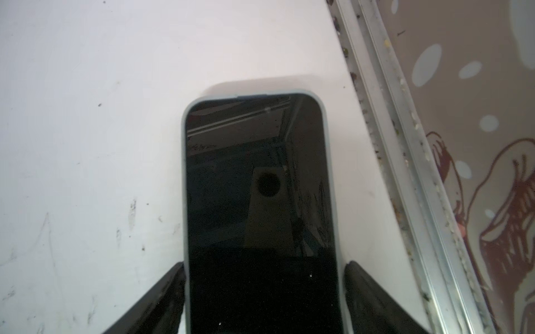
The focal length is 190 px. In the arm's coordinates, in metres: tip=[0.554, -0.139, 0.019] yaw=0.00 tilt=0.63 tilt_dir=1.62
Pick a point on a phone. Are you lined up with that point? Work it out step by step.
Phone: at (262, 266)
Spot straight below the gripper: (264, 271)
Offset right in the picture ≈ -0.001 m
Offset up in the picture ≈ 0.005 m
Picture right, in the arm's axes = (cos(yaw), sin(yaw)) = (cos(0.00), sin(0.00)) = (1.000, 0.000)
Picture up, in the arm's axes = (-sin(yaw), cos(yaw)) = (0.000, 1.000)
Move = offset right × picture right + offset up × picture up = -0.001 × (1.000, 0.000) + 0.005 × (0.000, 1.000) = (-0.001, 0.005) m
New position = tip + move = (0.554, -0.139) + (-0.001, 0.005) = (0.553, -0.134) m
Distance to move = √((-0.001)² + 0.005²) = 0.005 m
Lined up (within 0.02 m)? 0.005 < 0.02, so yes
